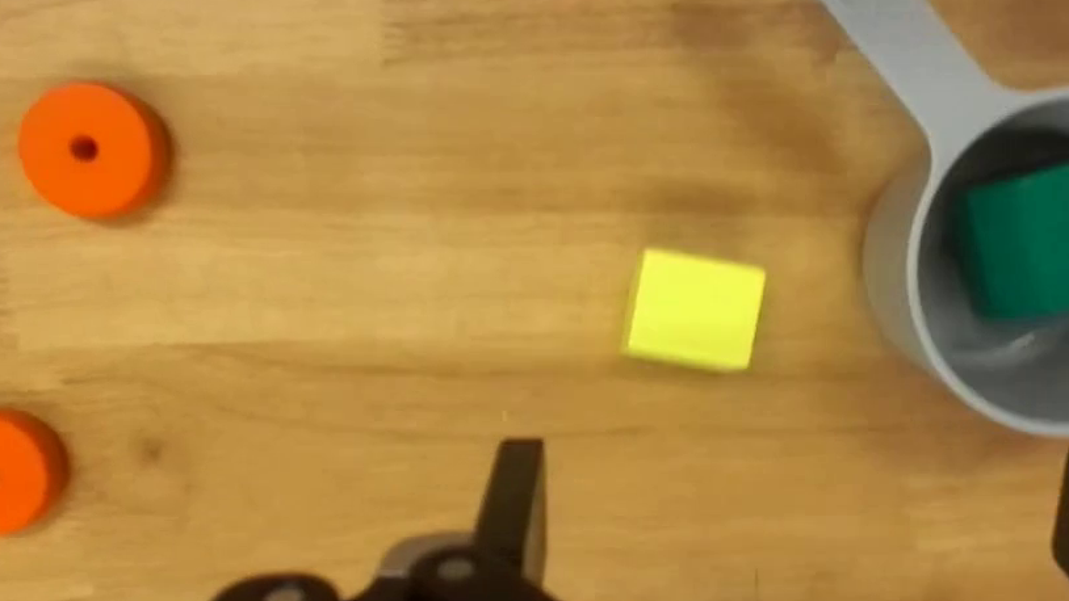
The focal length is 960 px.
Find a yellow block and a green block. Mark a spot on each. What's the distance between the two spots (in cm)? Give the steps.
Yellow block: at (695, 309), depth ≈ 26.0 cm
Green block: at (1039, 240), depth ≈ 25.2 cm
Difference in the image plane ≈ 9.1 cm
Depth difference = 26.0 - 25.2 = 0.8 cm
Straight-line distance = √(difference in the image plane² + depth difference²) = √(9.1² + 0.8²) = 9.1 cm
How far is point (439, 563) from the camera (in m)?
0.115
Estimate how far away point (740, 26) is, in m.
0.278
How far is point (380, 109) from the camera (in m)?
0.274
